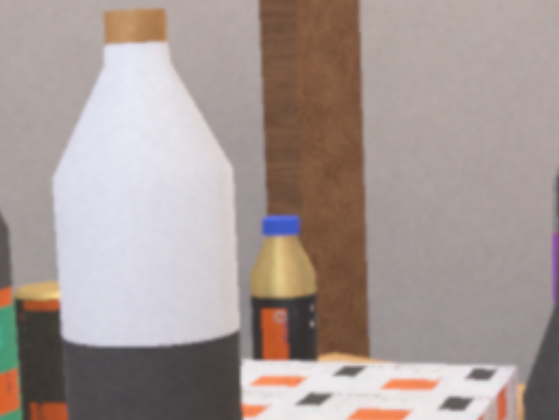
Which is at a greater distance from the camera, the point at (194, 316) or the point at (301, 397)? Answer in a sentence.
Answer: Of the pair the point at (194, 316) and the point at (301, 397), the one farther out is the point at (301, 397).
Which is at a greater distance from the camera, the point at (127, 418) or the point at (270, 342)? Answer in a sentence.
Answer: Of the pair the point at (127, 418) and the point at (270, 342), the one farther out is the point at (270, 342).
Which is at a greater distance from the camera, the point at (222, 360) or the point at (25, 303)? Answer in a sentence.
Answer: Of the pair the point at (222, 360) and the point at (25, 303), the one farther out is the point at (25, 303).
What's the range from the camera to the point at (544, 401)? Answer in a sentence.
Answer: The depth at the point at (544, 401) is 0.665 metres.
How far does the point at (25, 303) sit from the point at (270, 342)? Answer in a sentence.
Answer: The segment joining the point at (270, 342) and the point at (25, 303) has a length of 0.231 metres.
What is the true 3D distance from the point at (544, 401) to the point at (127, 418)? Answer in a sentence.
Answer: Going straight from the point at (544, 401) to the point at (127, 418) covers 0.199 metres.
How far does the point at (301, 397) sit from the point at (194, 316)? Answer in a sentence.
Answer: The distance of the point at (194, 316) from the point at (301, 397) is about 0.371 metres.
